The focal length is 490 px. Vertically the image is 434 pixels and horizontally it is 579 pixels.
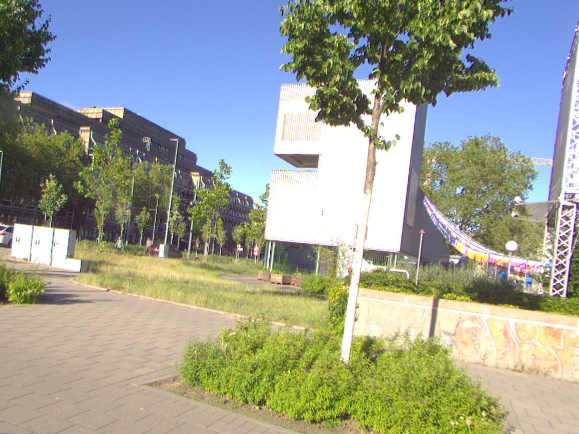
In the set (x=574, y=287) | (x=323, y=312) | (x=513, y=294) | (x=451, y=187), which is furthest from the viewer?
(x=451, y=187)

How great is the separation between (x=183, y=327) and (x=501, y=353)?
16.6 feet

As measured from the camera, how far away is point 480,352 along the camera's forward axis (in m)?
8.35

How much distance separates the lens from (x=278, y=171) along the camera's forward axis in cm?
3623

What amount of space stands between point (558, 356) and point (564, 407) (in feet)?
6.73

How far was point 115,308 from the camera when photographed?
882cm

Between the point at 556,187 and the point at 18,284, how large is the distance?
52.3ft

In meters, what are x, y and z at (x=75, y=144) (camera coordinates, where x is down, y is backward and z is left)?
(-11.17, -75.91, 34.19)

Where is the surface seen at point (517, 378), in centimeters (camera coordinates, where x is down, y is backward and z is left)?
(228, -758, -328)

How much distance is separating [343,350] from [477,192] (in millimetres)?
70446

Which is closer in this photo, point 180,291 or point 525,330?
point 525,330

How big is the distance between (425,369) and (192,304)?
21.3 ft

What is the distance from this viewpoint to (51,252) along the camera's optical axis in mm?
17998

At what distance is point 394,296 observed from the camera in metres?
8.93

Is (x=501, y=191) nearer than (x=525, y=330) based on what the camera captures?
No

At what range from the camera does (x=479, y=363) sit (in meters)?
8.30

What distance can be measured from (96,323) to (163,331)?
1041mm

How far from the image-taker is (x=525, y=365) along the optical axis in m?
8.09

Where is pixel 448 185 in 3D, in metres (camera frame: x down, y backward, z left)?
(-4.02, -73.60, -21.75)

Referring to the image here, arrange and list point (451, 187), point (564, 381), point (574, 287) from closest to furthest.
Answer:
point (564, 381), point (574, 287), point (451, 187)

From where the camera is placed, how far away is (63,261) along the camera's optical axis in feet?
58.2

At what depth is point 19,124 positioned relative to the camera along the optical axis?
8863mm

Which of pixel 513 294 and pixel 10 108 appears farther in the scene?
pixel 513 294
